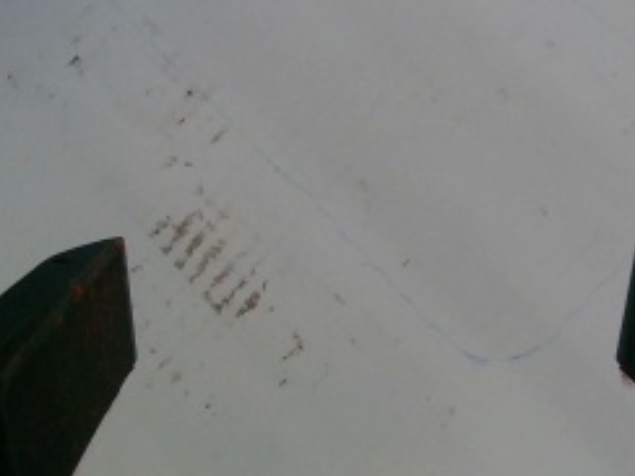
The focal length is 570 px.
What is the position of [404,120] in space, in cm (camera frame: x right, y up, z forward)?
(5.5, 7.4, 35.5)

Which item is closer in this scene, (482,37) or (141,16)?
(482,37)

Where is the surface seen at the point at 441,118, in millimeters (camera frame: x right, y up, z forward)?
(77, 75, 353)

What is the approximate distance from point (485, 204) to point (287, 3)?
186 mm

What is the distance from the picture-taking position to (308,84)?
1.200ft

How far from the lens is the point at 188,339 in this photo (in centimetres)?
34.8

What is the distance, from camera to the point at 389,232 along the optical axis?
0.345m

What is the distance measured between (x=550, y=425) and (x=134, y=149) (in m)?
0.306

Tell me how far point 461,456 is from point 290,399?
10.3cm

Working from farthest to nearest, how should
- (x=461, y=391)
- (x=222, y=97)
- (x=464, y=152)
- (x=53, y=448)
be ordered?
(x=222, y=97) → (x=464, y=152) → (x=461, y=391) → (x=53, y=448)

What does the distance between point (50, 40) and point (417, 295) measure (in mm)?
305

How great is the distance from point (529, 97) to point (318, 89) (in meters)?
0.132

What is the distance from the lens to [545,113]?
1.138ft

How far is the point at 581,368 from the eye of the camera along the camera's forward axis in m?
0.321

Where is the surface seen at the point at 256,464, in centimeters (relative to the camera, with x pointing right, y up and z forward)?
(-3.6, -13.3, 33.3)

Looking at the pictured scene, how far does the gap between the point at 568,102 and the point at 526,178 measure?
0.055 metres

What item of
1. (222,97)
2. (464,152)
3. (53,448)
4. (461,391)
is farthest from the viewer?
(222,97)

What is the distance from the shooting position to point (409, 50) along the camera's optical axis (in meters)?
0.362

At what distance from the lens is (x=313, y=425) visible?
332 mm

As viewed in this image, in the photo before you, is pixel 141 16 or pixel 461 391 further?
pixel 141 16

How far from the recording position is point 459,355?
0.329m

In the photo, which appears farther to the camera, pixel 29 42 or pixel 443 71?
pixel 29 42

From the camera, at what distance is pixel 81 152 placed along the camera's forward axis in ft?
1.232
